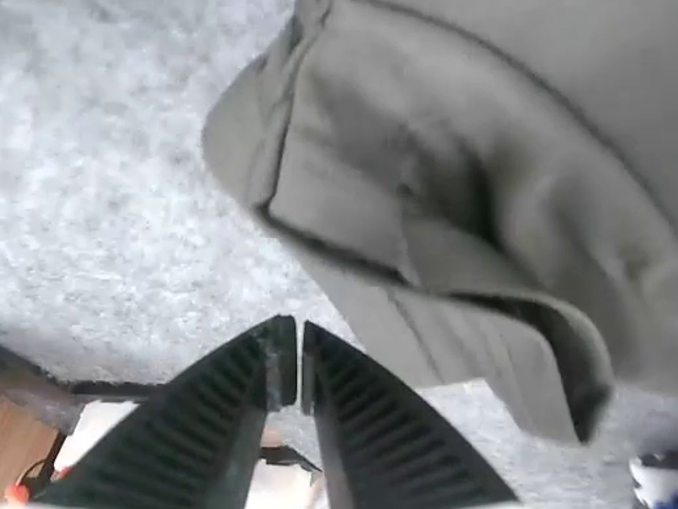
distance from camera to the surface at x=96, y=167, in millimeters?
Roughly 151 mm from the viewpoint.

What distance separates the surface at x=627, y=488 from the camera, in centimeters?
It's 23.6 cm away.

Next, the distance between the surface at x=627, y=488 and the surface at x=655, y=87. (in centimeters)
Close to 18.1 cm.

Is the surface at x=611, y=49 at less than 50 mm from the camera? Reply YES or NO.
NO

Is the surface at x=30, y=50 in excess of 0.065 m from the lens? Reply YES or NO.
YES

